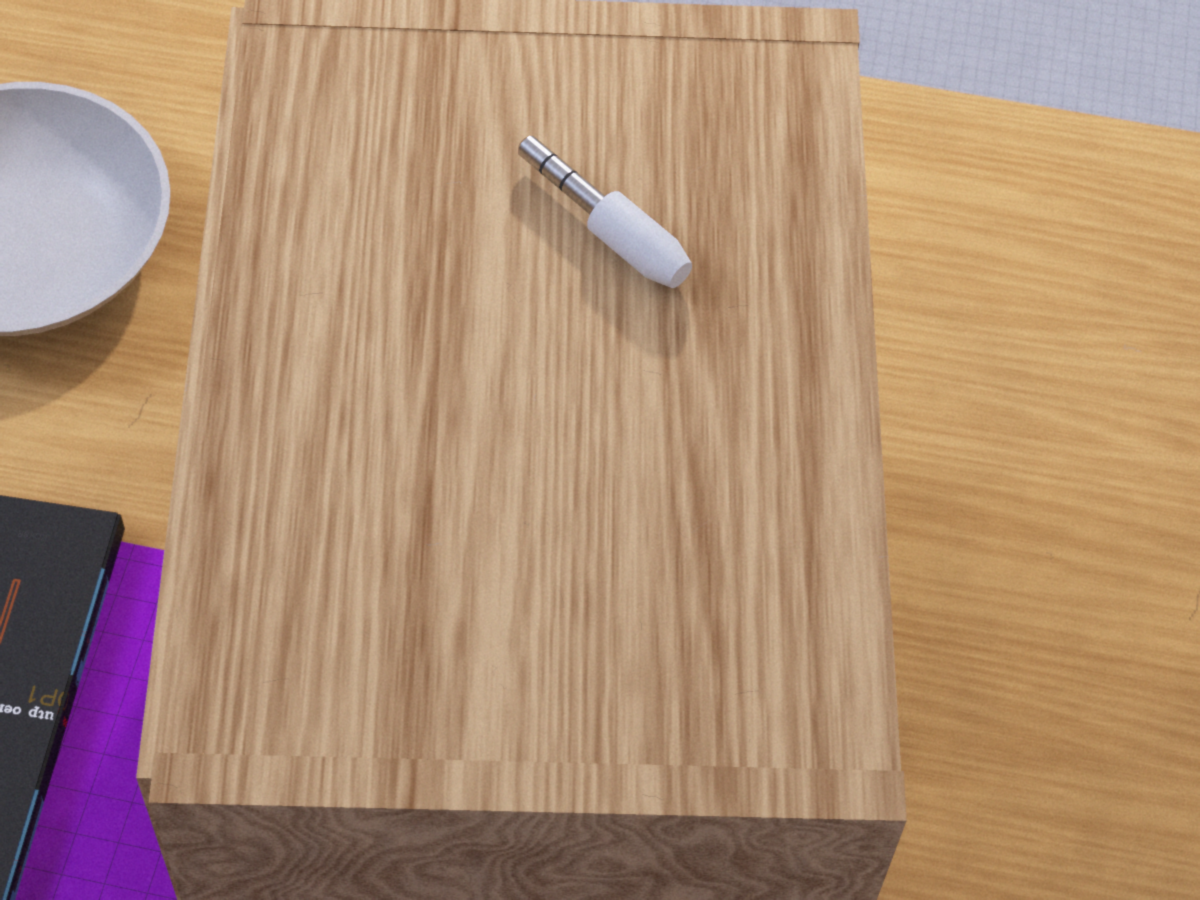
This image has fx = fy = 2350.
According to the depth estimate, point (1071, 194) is 90 cm from the camera.
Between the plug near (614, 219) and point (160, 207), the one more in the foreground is the plug near (614, 219).
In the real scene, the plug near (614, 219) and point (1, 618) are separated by 30 cm, point to point.
